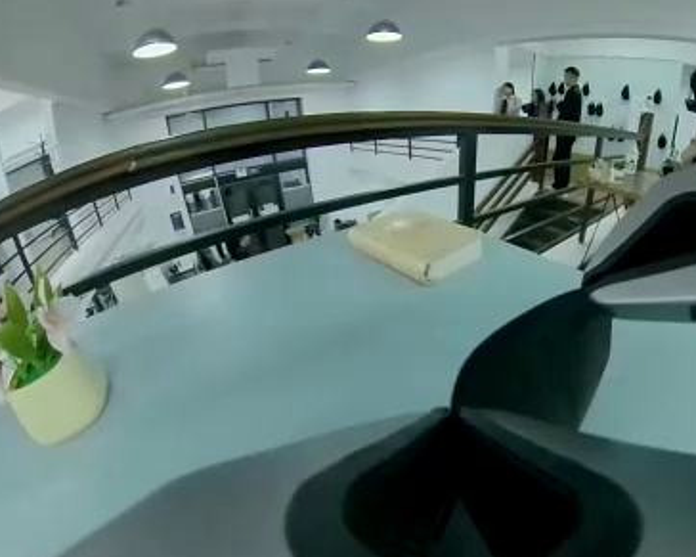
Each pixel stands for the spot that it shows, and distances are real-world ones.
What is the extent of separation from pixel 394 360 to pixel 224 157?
57.0 centimetres

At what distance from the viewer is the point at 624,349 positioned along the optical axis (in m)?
0.232

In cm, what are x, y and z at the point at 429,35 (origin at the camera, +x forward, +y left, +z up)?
(358.5, -100.3, 385.4)

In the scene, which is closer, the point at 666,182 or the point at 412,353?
the point at 666,182

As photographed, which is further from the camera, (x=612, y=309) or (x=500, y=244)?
(x=500, y=244)

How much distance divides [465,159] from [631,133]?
2.268m

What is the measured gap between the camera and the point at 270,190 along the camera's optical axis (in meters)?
6.892

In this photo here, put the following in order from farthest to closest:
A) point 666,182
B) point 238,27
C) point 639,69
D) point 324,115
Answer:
point 238,27
point 639,69
point 324,115
point 666,182

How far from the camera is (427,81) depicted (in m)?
4.259

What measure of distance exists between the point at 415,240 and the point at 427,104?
16.927 ft

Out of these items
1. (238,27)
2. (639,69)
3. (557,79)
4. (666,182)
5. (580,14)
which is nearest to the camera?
(666,182)

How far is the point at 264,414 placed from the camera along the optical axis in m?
0.284

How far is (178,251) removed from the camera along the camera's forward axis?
664 millimetres

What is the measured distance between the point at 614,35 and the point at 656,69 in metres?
1.700

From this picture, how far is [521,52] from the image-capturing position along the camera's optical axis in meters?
3.245

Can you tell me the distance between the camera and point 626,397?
0.186 metres

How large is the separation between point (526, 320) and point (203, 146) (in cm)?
67.9

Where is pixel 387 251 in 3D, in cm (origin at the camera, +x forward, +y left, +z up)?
(48.4, -6.4, 4.5)

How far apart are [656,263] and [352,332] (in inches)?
12.70

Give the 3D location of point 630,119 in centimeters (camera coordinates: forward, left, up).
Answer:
(274.2, -431.6, 265.4)

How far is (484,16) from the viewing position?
8.940 feet

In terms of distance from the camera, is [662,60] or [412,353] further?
[662,60]

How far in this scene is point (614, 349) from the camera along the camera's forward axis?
23.7cm
